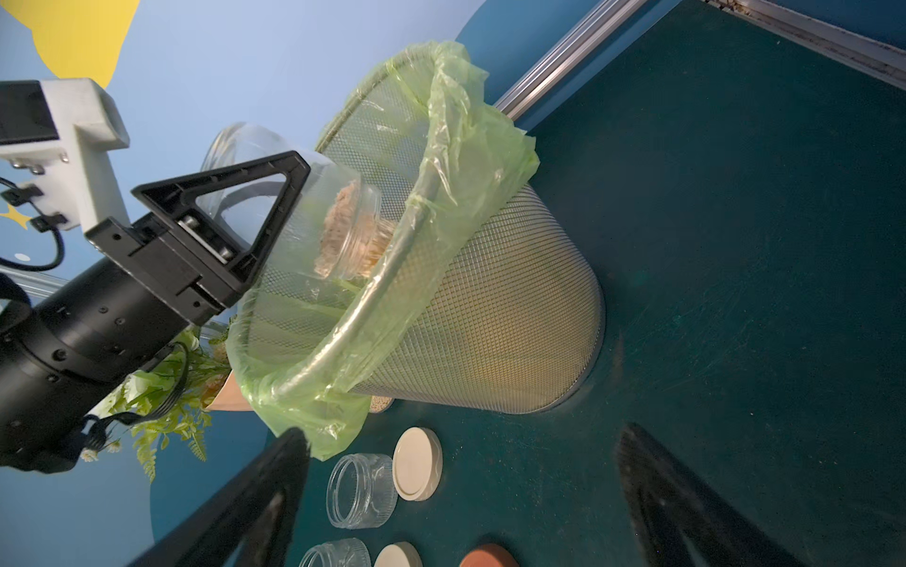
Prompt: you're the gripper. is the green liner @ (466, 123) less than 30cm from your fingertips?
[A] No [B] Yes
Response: [B]

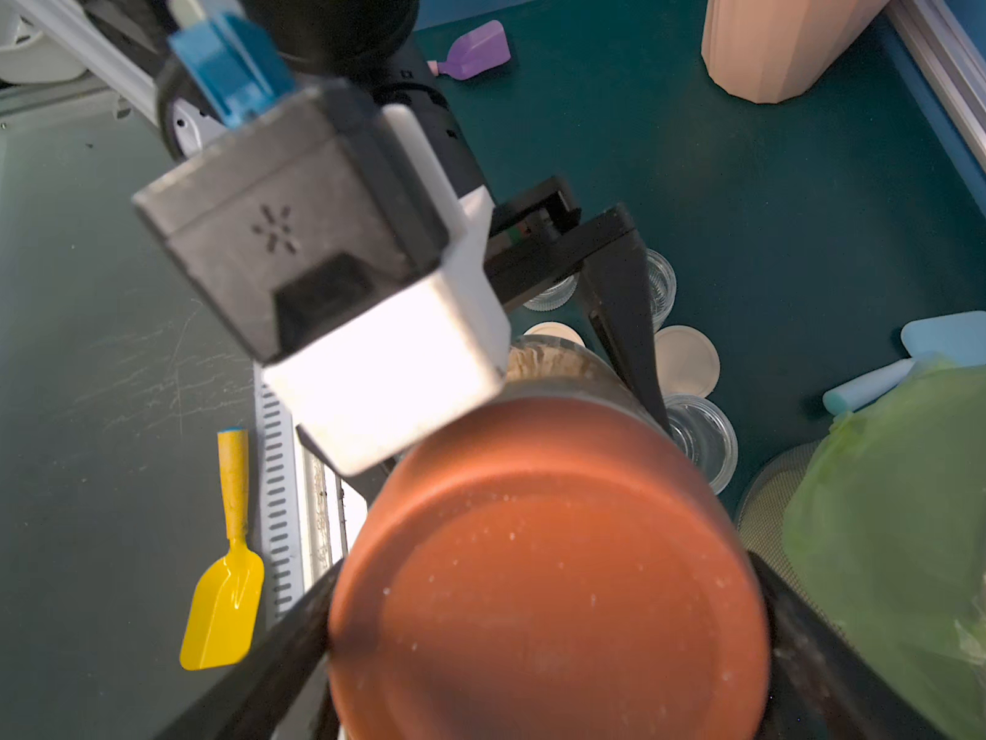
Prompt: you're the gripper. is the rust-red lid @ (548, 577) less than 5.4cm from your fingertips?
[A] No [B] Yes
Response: [B]

